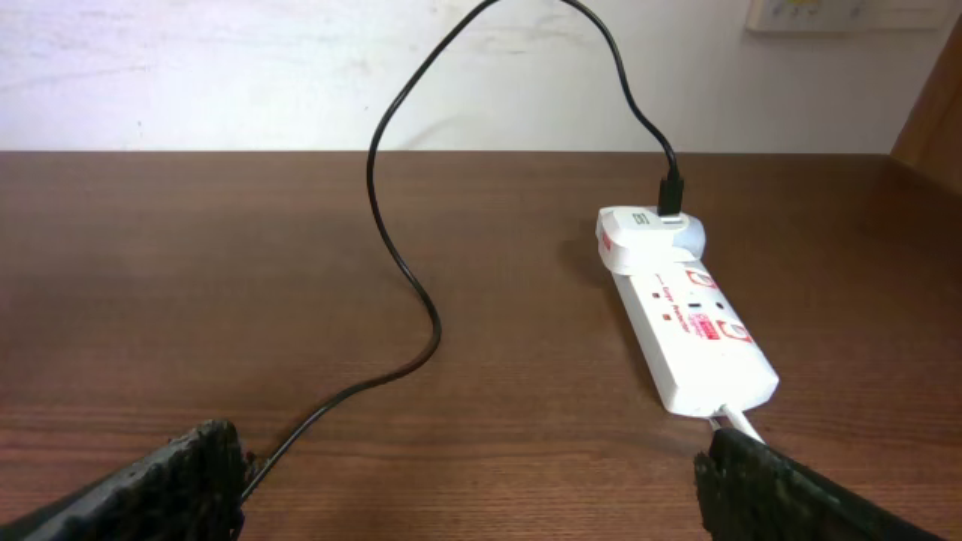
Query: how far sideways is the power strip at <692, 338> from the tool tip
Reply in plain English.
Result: Roughly 12.6 centimetres to the right for the power strip at <692, 338>.
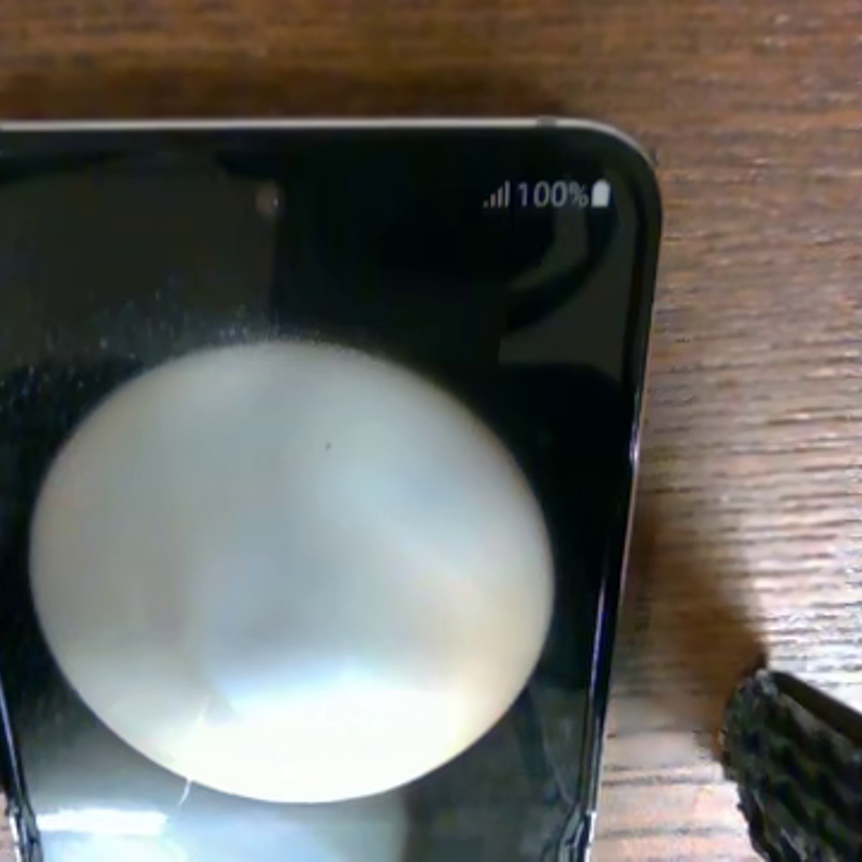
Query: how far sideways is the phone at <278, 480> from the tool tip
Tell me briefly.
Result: Roughly 1.0 centimetres to the left for the phone at <278, 480>.
